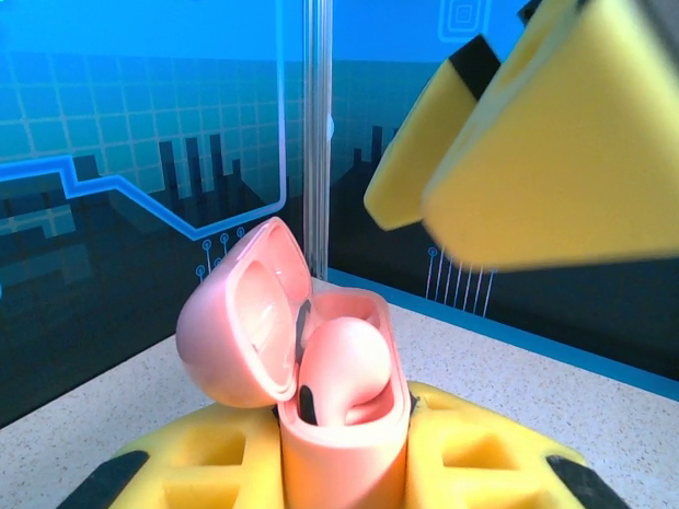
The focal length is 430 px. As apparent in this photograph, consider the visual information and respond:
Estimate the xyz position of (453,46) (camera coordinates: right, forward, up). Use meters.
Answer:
(0.173, 0.639, 0.315)

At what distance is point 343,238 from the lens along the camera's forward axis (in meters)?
0.884

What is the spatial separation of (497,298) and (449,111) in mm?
632

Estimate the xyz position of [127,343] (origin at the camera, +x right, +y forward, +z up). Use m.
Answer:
(-0.305, 0.610, -0.127)

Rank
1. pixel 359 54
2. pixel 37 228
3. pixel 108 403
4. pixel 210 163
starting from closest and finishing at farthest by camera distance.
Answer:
1. pixel 37 228
2. pixel 108 403
3. pixel 210 163
4. pixel 359 54

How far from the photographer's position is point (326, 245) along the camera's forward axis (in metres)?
0.904

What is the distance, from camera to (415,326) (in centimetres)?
71.1

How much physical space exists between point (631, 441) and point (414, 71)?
23.35 inches

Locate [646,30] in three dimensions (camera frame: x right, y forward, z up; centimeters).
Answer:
(3.2, 4.3, 2.3)

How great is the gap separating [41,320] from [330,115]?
561mm

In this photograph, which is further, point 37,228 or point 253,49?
point 253,49

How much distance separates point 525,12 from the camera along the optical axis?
5.66 inches

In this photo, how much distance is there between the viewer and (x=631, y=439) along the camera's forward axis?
50.0 centimetres

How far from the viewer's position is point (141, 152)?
0.559 metres

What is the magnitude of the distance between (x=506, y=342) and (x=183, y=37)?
2.163 ft

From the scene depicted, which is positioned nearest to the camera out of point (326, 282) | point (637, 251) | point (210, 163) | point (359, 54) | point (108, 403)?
point (637, 251)

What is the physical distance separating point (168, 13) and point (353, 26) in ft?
1.024

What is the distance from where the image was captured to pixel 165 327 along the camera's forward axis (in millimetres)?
659

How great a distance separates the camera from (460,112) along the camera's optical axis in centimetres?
15.7

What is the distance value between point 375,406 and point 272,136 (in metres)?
0.724

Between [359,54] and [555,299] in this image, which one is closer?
[555,299]

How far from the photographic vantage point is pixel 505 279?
2.336 ft

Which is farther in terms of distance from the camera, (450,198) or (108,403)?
(108,403)
